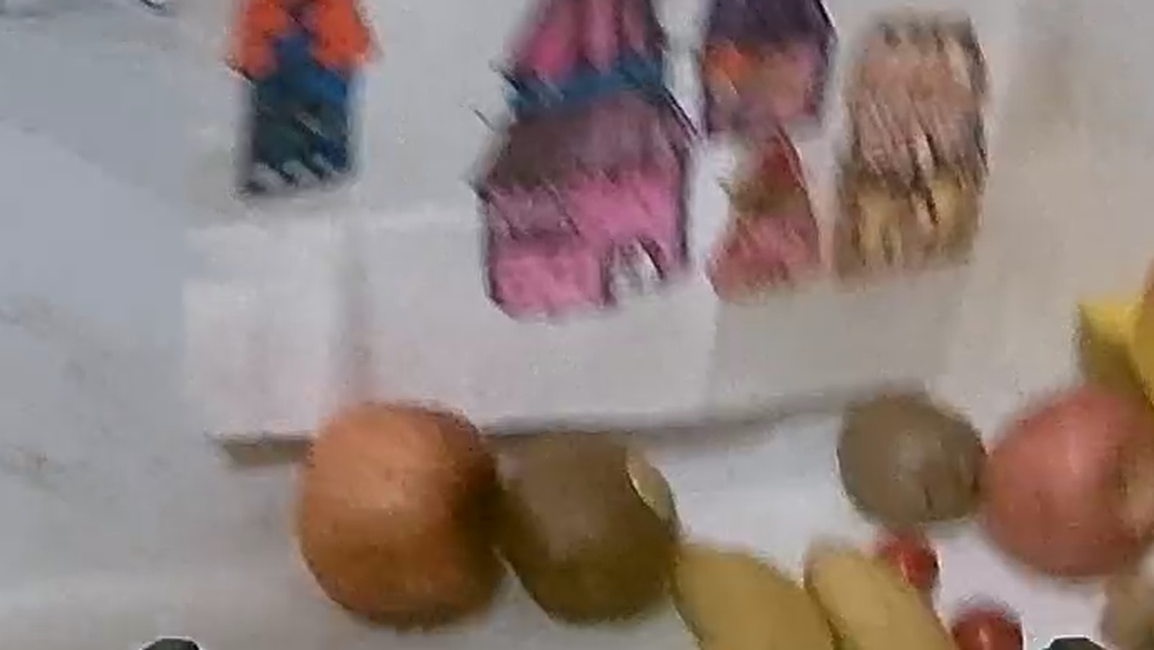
how wide would u say the small green-brown round fruit at (587,513) is
Give it in m.

It's about 0.054 m across.

Not the pixel distance, the real one: how far is the sticker at (298,45) from the small green-brown round fruit at (587,513) (m)?

The distance is about 0.166 m.

What's the depth to the sticker at (298,45) (m)?

0.362 m, roughly.

